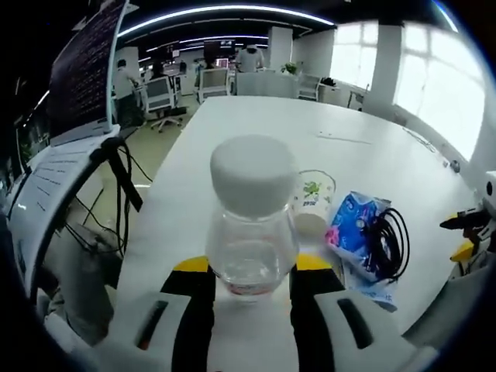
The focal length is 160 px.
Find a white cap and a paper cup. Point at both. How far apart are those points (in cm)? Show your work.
White cap: pixel (253, 170), depth ~ 5.0 cm
Paper cup: pixel (315, 186), depth ~ 21.9 cm
Offset across the image ~ 8.8 cm
Depth offset = 21.9 - 5.0 = 16.9 cm
Straight-line distance = sqrt(offset across the image**2 + depth offset**2) = sqrt(8.8**2 + 16.9**2) = 19.1 cm
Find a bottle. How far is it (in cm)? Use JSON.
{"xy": [252, 243], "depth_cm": 7.2}
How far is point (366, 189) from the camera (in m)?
0.311
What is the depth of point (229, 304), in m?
0.151
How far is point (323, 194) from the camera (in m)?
0.211
